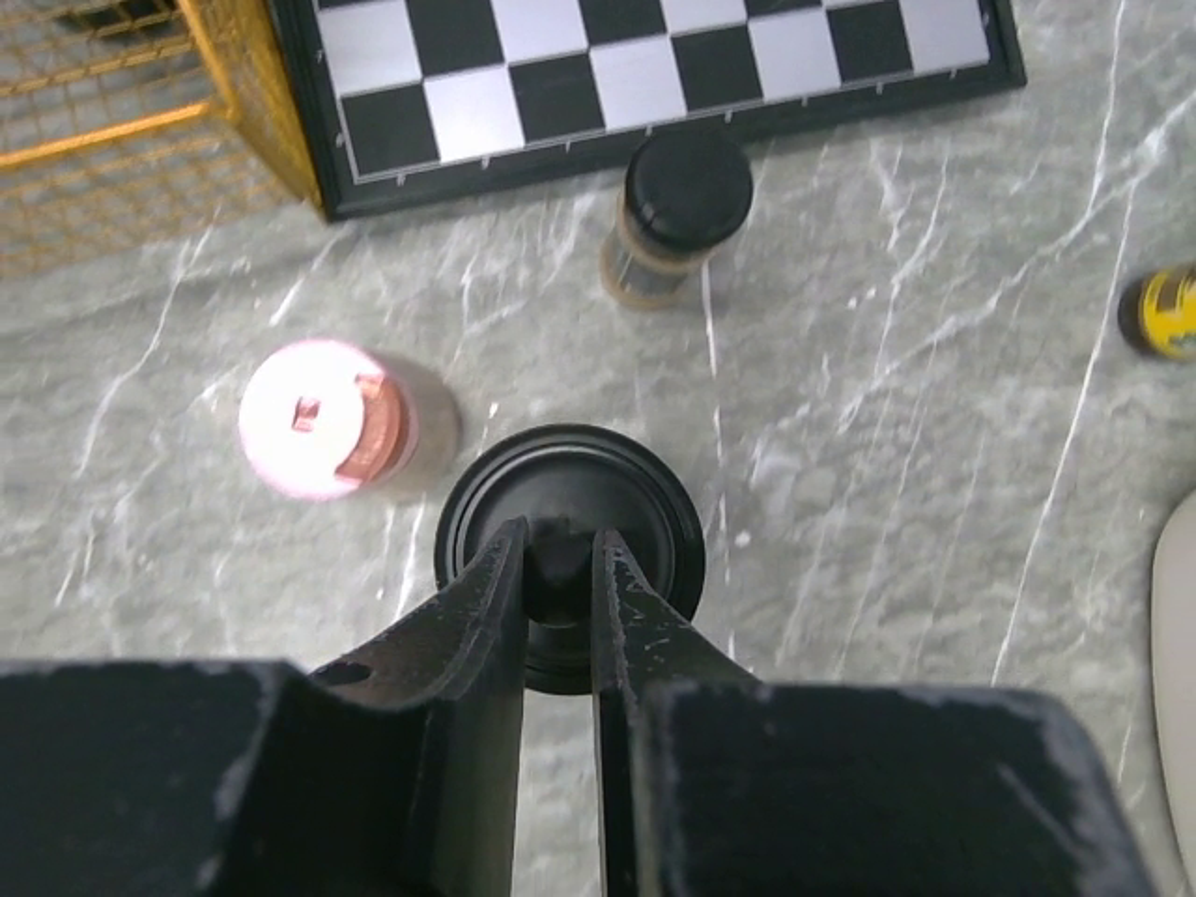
Width of the black round bottle cap at <692, 187> greater than 9.9 cm?
Nope
